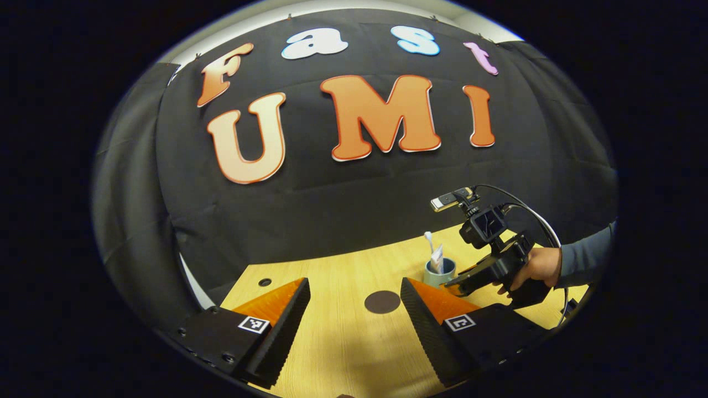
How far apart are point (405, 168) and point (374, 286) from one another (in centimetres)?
47.7

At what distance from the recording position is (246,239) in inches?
23.91

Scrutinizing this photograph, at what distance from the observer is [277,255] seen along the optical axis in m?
0.655

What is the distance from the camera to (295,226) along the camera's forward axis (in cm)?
62.7

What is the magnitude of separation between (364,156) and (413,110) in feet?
0.913

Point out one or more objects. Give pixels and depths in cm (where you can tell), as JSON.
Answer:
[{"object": "cup", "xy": [440, 272]}, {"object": "coaster", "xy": [383, 302], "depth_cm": 41.5}]

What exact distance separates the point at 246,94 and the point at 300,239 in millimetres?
661

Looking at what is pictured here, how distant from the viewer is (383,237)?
0.715m

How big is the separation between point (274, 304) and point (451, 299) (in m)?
0.124

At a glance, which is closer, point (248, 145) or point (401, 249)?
point (248, 145)

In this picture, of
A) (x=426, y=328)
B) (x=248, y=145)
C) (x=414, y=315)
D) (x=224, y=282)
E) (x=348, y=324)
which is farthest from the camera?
(x=224, y=282)

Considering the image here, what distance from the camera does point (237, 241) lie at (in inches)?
23.70

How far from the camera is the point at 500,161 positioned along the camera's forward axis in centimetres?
68.7

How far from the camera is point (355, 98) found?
0.506m

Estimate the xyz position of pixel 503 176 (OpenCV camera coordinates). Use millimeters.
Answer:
(836, -161, 724)

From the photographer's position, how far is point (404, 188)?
25.75 inches

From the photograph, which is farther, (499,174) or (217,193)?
(499,174)

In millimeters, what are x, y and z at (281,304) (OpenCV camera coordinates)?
(-48, 78, 93)
